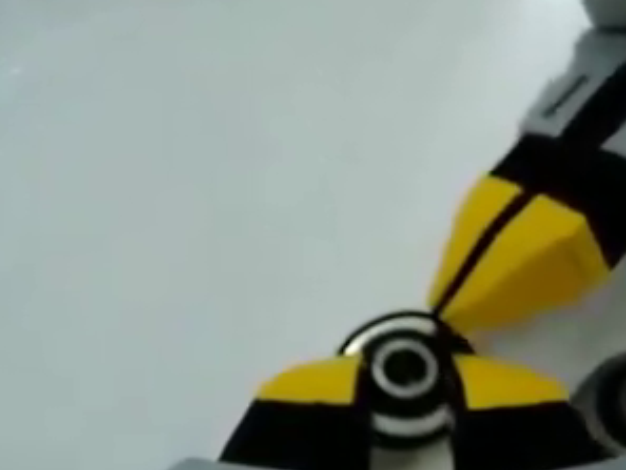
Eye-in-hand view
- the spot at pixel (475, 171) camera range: 8 inches
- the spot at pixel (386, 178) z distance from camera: 8 inches
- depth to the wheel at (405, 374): 5 inches
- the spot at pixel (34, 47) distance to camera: 15 inches
